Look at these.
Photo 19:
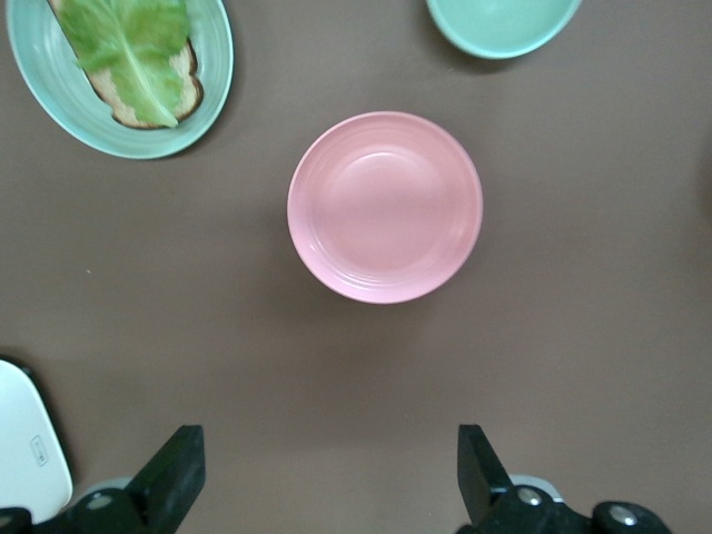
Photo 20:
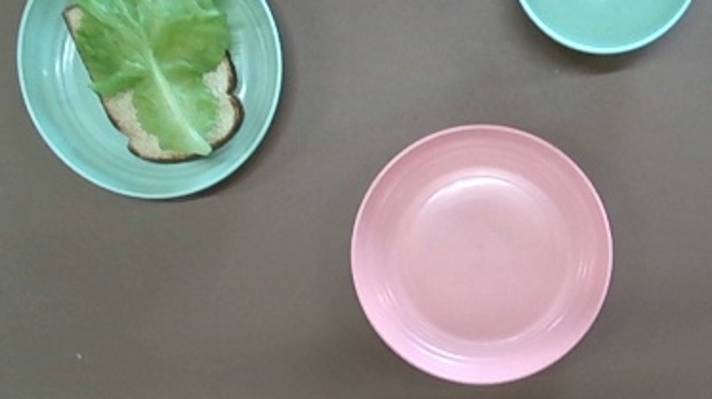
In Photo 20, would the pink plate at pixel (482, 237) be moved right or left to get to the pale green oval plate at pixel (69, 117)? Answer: left
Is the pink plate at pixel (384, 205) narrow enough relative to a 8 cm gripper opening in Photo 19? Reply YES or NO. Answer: NO
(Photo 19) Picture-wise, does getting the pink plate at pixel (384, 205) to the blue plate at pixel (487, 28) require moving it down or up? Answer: up
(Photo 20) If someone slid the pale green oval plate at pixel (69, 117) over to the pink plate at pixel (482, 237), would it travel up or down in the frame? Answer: down
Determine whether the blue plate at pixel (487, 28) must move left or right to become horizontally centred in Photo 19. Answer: left
